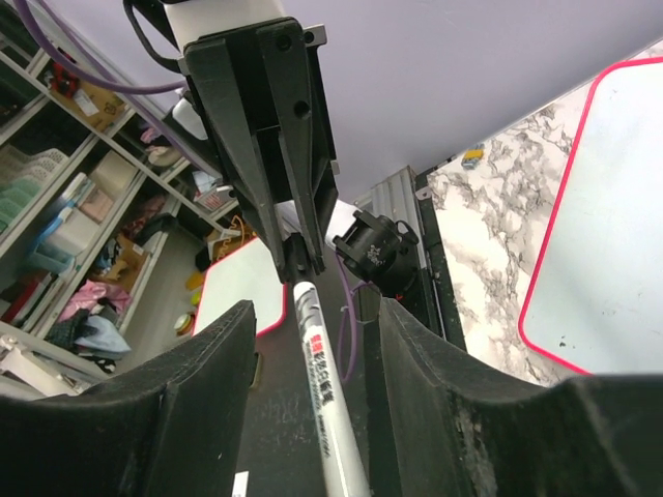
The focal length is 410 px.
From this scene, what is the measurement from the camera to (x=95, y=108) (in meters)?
2.242

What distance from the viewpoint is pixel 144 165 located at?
253.9 cm

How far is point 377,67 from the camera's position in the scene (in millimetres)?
699

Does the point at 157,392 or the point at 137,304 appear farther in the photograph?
the point at 137,304

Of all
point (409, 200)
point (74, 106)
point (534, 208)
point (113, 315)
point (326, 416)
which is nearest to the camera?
point (326, 416)

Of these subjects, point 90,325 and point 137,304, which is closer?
point 90,325

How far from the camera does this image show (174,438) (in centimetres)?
7.0

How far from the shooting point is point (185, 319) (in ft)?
7.979

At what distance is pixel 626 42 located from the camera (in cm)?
65.8

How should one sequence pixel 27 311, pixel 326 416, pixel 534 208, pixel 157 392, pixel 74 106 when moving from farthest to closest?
pixel 74 106 → pixel 27 311 → pixel 534 208 → pixel 326 416 → pixel 157 392

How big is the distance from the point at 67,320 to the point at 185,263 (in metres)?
0.973

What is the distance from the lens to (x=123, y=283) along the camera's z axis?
220.4cm

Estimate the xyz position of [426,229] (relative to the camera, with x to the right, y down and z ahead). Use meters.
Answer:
(0.161, -0.037, 0.710)

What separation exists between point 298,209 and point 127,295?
7.338ft

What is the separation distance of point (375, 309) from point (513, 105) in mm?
452

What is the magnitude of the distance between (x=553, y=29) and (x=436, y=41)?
0.611ft

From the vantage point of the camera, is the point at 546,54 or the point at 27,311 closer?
the point at 546,54

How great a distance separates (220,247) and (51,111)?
1.238m

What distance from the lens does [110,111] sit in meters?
2.275

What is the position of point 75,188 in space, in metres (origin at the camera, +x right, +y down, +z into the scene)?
(-1.415, -0.337, 2.198)

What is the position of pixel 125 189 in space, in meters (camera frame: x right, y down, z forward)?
(-1.276, -0.372, 2.474)

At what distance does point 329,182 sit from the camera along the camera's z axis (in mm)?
253

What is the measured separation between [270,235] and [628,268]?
343 mm
